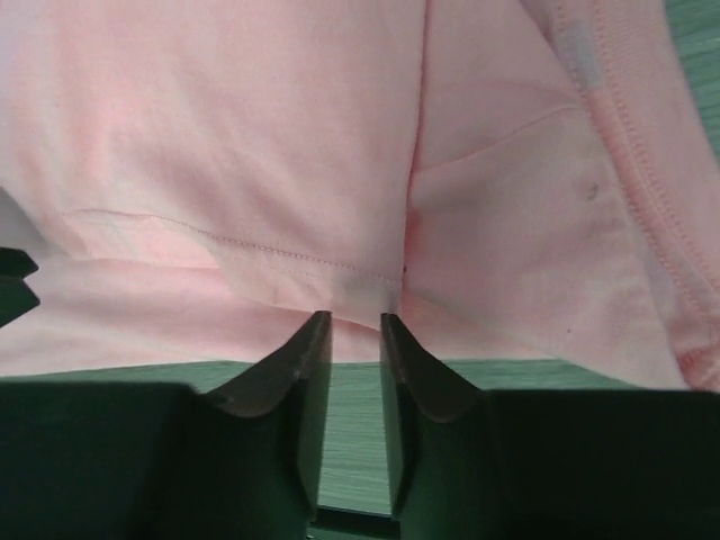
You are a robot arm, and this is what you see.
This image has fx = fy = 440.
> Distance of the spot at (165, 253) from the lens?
19cm
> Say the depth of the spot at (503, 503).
5cm
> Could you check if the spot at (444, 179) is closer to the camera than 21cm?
yes
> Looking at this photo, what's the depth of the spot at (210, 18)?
14cm
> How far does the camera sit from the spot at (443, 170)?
14cm
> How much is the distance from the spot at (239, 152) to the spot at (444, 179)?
7cm
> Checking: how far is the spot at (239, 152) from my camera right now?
16cm
